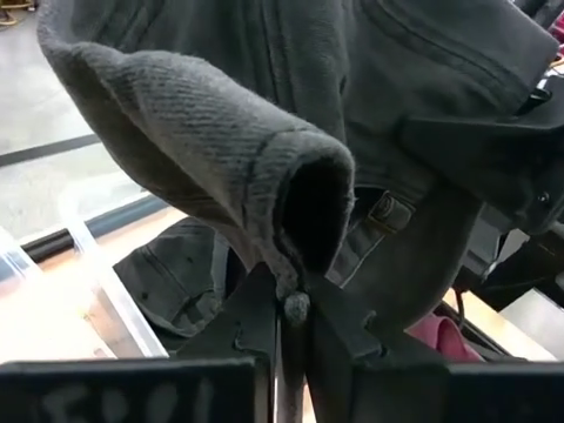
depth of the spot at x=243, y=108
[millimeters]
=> Roughly 87 mm.
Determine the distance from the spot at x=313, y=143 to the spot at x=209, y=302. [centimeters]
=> Roughly 34.7 cm.
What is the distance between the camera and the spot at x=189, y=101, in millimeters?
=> The camera is 86 mm from the spot at x=189, y=101.
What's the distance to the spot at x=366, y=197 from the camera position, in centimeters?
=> 18.1 cm, roughly.
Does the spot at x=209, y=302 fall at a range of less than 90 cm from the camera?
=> yes
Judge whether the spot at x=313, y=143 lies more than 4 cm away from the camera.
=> yes
